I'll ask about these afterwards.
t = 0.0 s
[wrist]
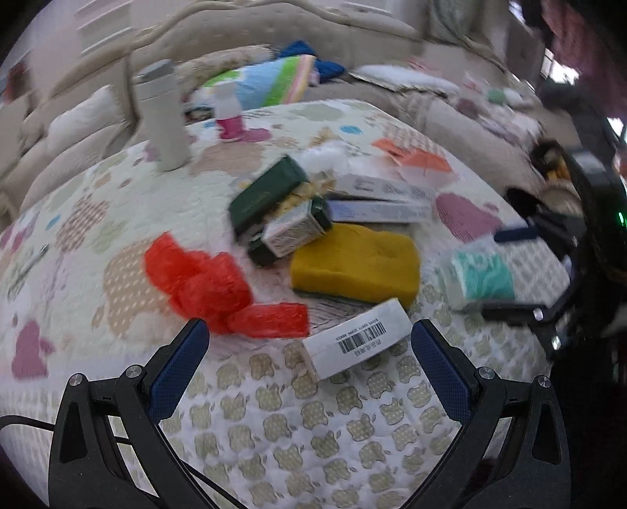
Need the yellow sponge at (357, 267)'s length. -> 9.9 centimetres
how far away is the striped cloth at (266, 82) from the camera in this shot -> 80.1 centimetres
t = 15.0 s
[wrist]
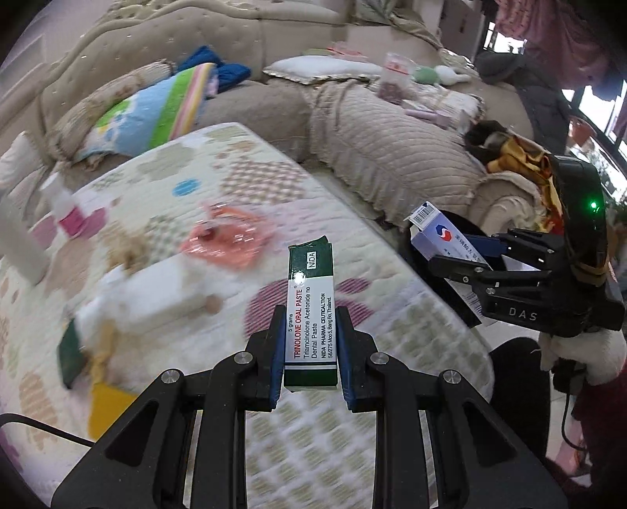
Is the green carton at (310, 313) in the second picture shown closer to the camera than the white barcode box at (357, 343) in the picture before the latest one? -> yes
